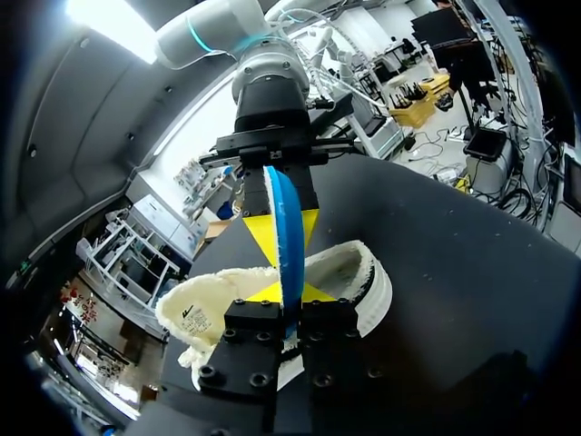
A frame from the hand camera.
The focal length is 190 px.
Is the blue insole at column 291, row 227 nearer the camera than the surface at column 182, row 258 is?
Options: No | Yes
Yes
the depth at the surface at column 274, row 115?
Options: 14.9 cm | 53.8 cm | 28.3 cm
14.9 cm
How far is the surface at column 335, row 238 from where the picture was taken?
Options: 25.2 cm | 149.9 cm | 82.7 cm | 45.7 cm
25.2 cm
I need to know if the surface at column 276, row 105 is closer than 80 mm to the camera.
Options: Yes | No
No
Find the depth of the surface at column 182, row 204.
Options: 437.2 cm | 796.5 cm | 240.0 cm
437.2 cm
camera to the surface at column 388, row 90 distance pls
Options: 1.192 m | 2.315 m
2.315 m
